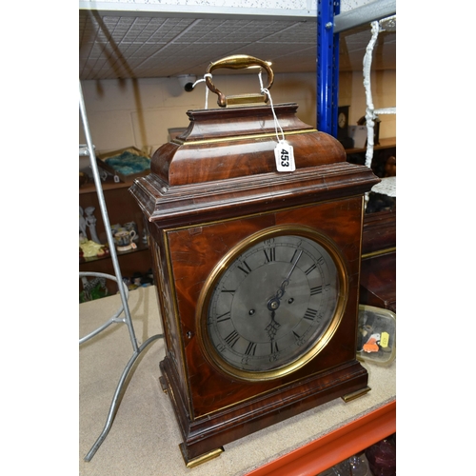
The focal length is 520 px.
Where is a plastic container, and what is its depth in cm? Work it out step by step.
Location: (376, 335)
Edge pixels: (373, 307), (379, 365)
Size in the image = √((379 − 373)² + (365 − 307)²) = 58 px
Physical size ≈ 9.2 cm
Depth = focal length × physical size ÷ size in the image = 520 × 9.2 ÷ 58 = 82.5 cm
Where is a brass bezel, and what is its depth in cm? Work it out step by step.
Location: (222, 269)
Edge pixels: (212, 365), (328, 237)
Size in the image = √((328 − 212)² + (365 − 237)²) = 173 px
Physical size ≈ 21.6 cm
Depth = focal length × physical size ÷ size in the image = 520 × 21.6 ÷ 173 = 64.9 cm
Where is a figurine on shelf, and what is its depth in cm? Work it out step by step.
Location: (91, 224)
Edge pixels: (89, 207), (95, 242)
Size in the image = √((95 − 89)² + (242 − 207)²) = 36 px
Physical size ≈ 11.2 cm
Depth = focal length × physical size ÷ size in the image = 520 × 11.2 ÷ 36 = 161.8 cm
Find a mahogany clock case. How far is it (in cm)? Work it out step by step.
Location: (222, 218)
Edge pixels: (236, 438), (250, 107)
Size in the image = √((250 − 236)² + (438 − 107)²) = 331 px
Physical size ≈ 40.7 cm
Depth = focal length × physical size ÷ size in the image = 520 × 40.7 ÷ 331 = 63.9 cm
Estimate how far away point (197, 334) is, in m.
0.632
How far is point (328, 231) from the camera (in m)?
0.676
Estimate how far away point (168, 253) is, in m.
0.597
